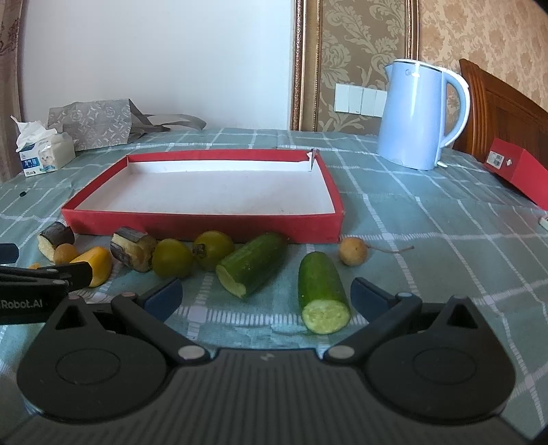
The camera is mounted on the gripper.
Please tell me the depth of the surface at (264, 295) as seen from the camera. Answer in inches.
Its depth is about 7.6 inches.
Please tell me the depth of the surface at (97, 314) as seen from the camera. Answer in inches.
Its depth is about 2.8 inches.
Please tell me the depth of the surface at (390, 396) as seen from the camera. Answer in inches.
Its depth is about 1.5 inches.
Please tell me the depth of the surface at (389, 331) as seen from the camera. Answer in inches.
Its depth is about 2.5 inches.
